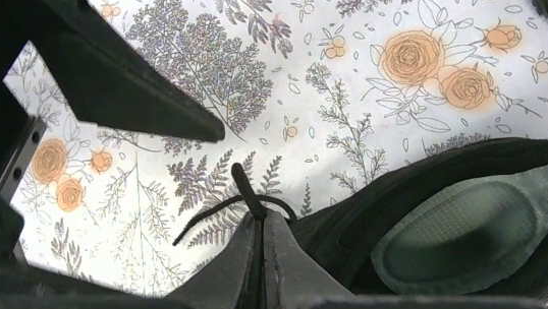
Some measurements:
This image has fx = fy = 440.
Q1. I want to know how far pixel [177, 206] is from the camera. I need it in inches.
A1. 12.7 inches

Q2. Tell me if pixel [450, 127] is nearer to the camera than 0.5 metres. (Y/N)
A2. Y

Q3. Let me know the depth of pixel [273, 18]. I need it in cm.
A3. 33.6 centimetres

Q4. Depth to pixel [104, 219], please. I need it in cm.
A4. 34.1 centimetres

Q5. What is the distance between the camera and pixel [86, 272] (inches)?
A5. 13.2 inches

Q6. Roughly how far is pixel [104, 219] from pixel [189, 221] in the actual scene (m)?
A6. 0.076 metres

